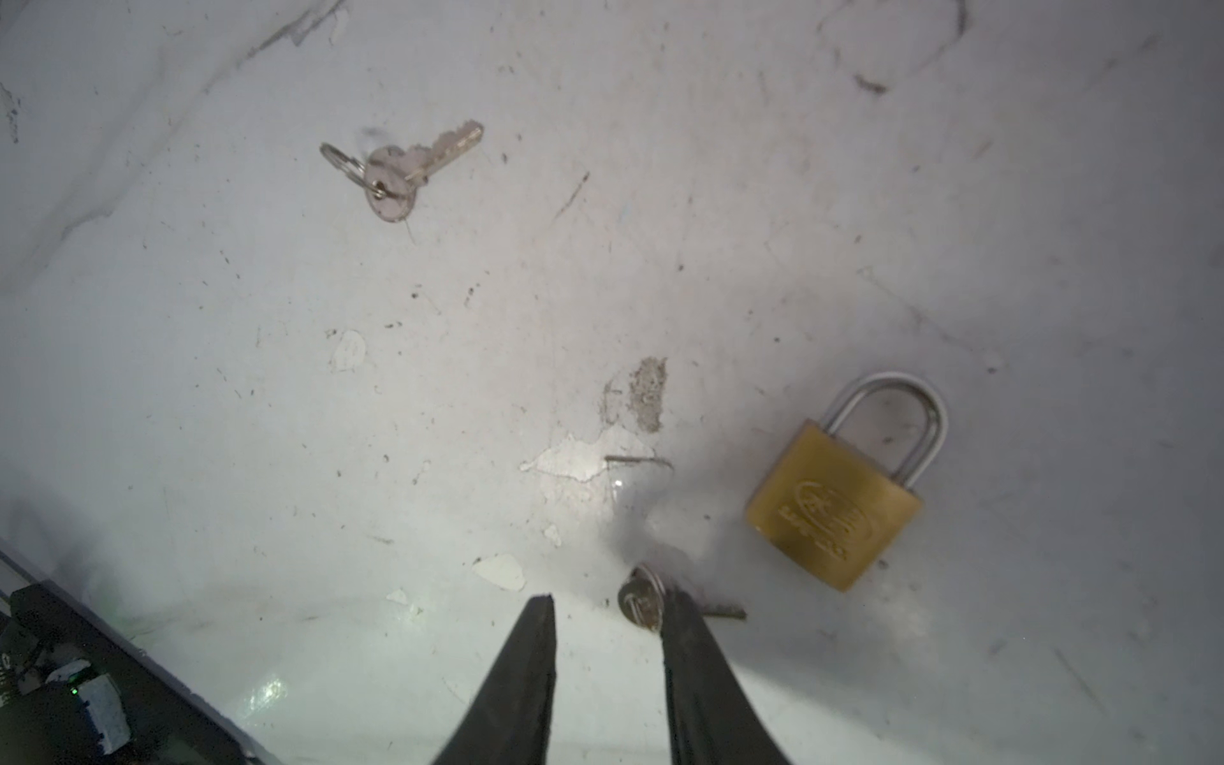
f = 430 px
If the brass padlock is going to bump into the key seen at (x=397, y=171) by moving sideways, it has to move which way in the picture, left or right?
Left.

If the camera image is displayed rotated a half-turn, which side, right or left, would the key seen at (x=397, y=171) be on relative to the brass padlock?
Right.

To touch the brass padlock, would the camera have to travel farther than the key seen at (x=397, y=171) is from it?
No.

